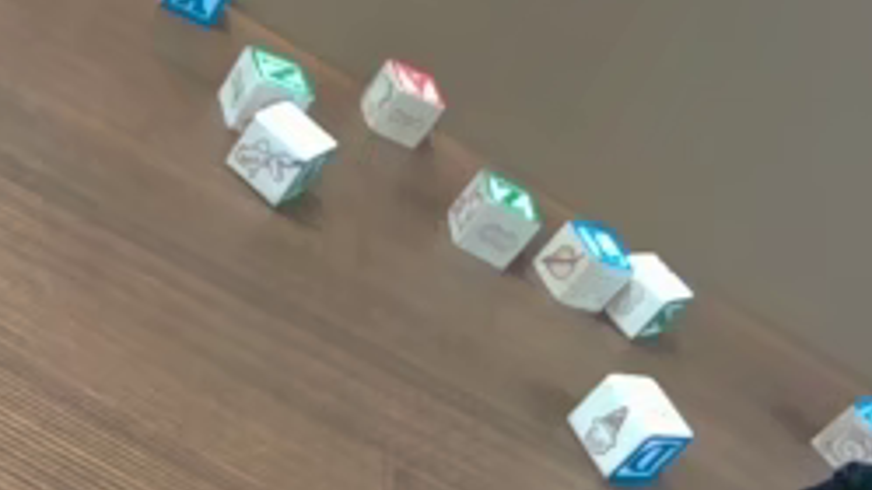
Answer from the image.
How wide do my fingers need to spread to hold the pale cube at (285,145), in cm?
3.5 centimetres

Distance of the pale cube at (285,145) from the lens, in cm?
47.4 centimetres

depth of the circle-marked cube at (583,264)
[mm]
546 millimetres

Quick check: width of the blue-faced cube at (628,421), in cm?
4.0 centimetres

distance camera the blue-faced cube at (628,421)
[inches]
17.6 inches

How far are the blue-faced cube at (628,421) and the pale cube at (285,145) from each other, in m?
0.175 metres

